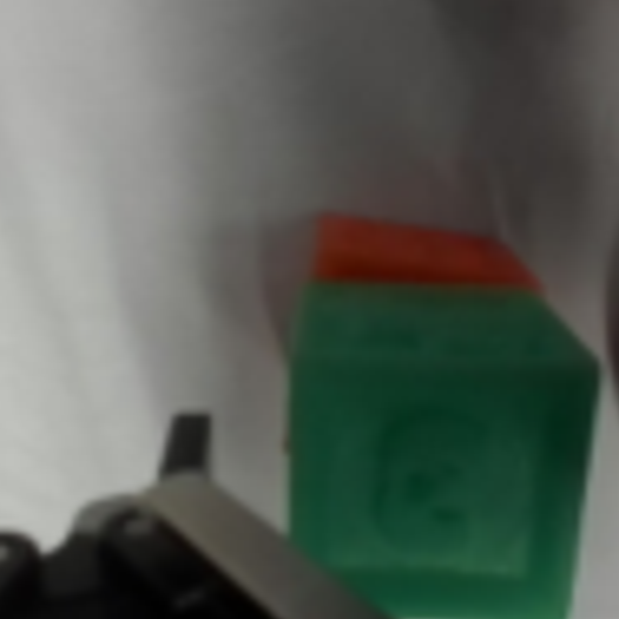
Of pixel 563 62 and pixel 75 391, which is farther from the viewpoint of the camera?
pixel 75 391

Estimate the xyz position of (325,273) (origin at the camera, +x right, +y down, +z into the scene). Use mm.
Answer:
(4, -9, 207)

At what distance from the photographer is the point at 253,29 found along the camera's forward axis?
22.6cm

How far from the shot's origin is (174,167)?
236 millimetres

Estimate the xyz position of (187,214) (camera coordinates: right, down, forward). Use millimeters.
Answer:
(-37, -29, 240)

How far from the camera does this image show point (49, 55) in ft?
0.75

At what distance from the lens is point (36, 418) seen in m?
0.26

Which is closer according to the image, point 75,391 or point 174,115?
point 174,115

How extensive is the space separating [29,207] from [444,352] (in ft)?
0.49

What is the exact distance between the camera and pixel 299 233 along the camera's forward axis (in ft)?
0.79

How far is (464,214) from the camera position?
239mm

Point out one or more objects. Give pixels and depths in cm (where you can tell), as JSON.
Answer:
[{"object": "red cube", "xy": [411, 260], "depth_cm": 21.3}, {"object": "green cube", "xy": [444, 464]}]

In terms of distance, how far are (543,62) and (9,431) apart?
201mm

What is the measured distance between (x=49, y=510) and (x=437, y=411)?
6.89 inches

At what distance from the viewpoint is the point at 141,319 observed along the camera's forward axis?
24.9 cm

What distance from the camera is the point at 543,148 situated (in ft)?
0.77

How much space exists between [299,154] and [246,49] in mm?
33

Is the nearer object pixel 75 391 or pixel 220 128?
pixel 220 128
